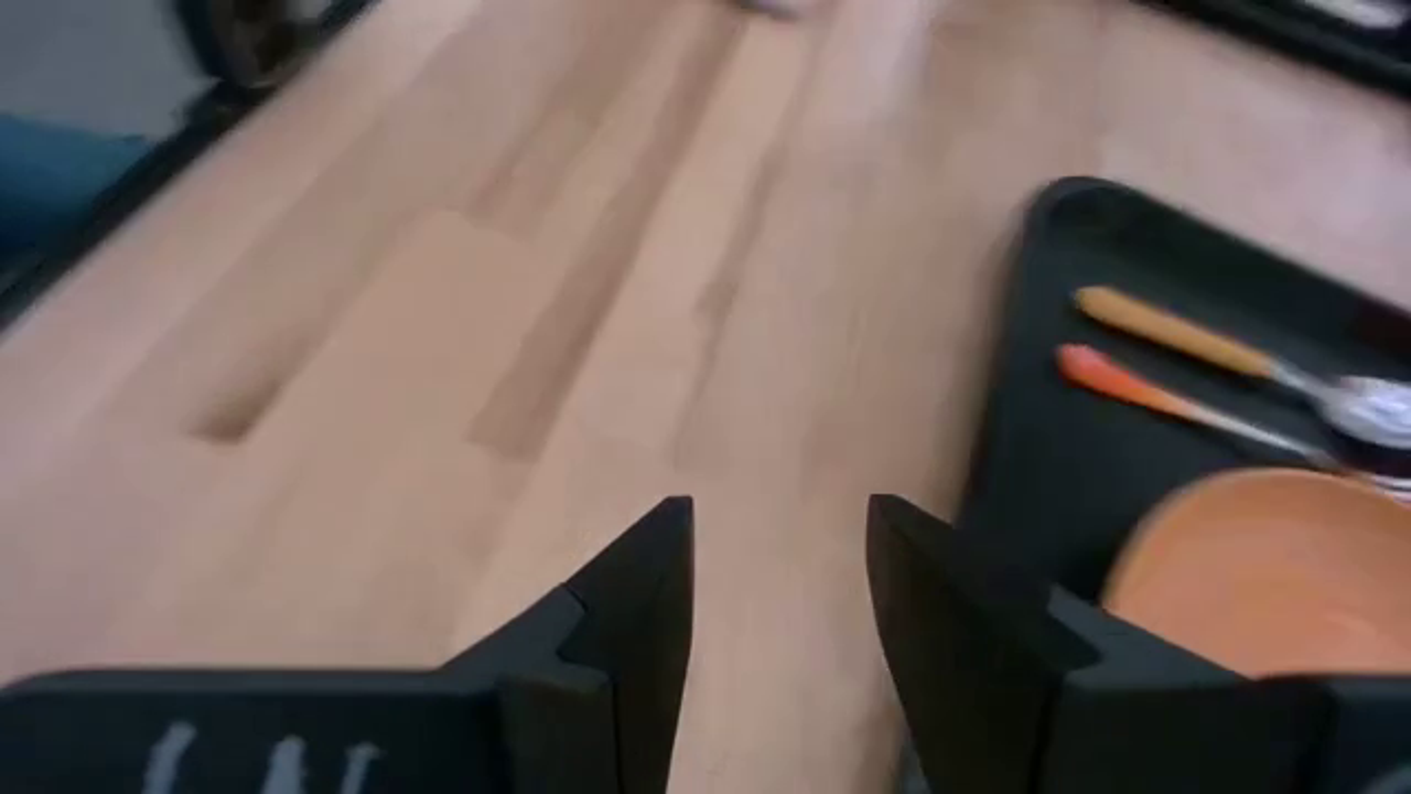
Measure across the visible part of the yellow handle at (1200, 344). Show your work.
Actual span ≈ 10.3 cm
Edge pixels: (1079, 293), (1272, 374)
Apparent span = √((1272 - 1079)² + (374 - 293)²) = 209 px
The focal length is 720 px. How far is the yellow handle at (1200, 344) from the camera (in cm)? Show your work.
Depth = focal length × actual span / apparent span = 720 × 10.3 / 209 = 35.5 cm
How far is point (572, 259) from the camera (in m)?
0.310
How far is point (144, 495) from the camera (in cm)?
22.4
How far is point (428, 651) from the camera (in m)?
0.218
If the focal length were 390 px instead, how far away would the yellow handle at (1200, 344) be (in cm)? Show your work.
Depth = focal length × actual span / apparent span = 390 × 10.3 / 209 = 19.2 cm
